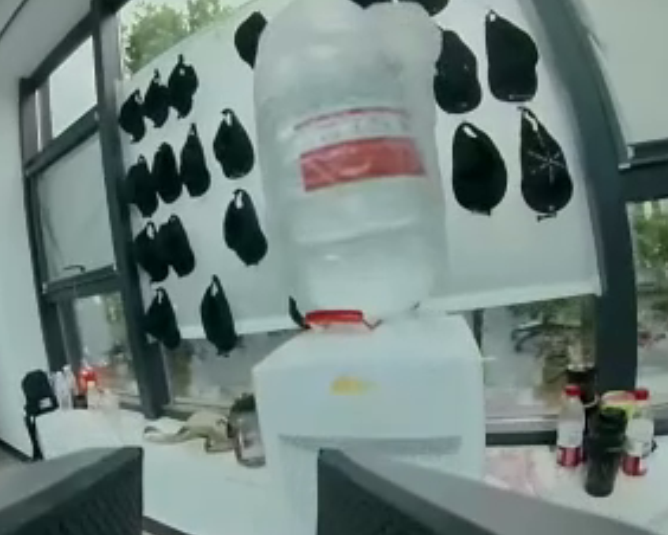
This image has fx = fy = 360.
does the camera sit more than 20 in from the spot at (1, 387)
yes

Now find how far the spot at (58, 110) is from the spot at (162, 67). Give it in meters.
Just about 0.974 m.

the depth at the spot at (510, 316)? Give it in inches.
Looks like 39.9 in.

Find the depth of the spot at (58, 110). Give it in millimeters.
Around 1649 mm.

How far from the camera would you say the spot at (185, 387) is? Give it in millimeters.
Depth: 1419 mm.

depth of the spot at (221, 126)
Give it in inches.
I'd estimate 48.7 in.

